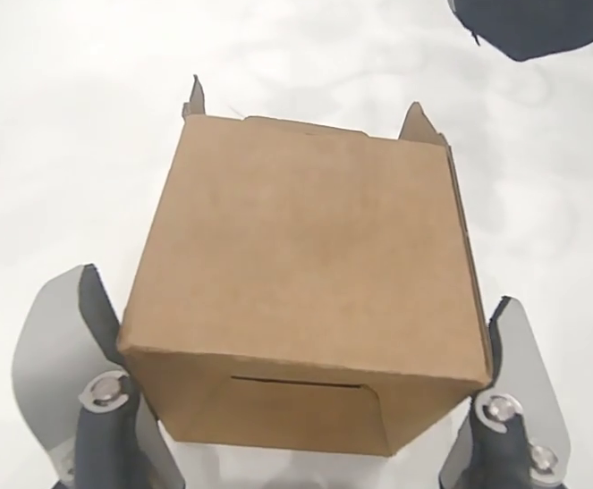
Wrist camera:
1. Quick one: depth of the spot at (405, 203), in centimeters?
11.9 cm.
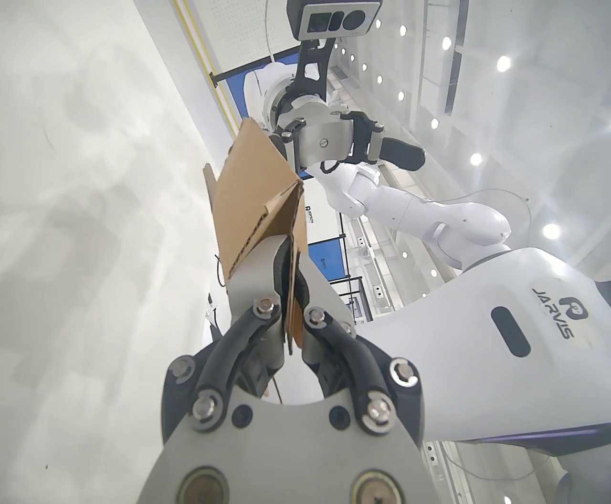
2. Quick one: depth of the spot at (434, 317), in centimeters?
37.2 cm.
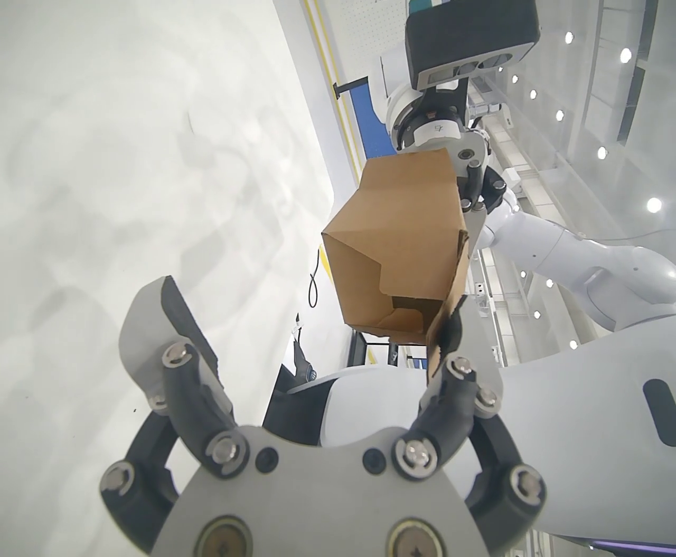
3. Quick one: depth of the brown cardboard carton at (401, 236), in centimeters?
13.1 cm.
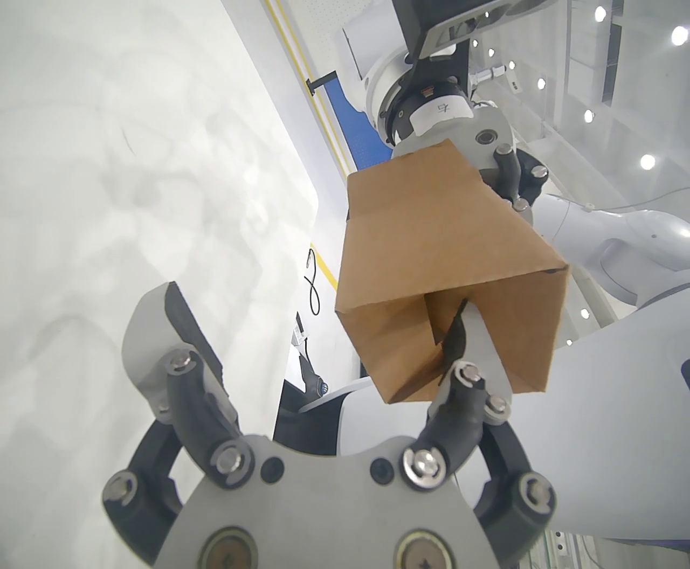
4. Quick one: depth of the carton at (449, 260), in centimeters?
9.6 cm.
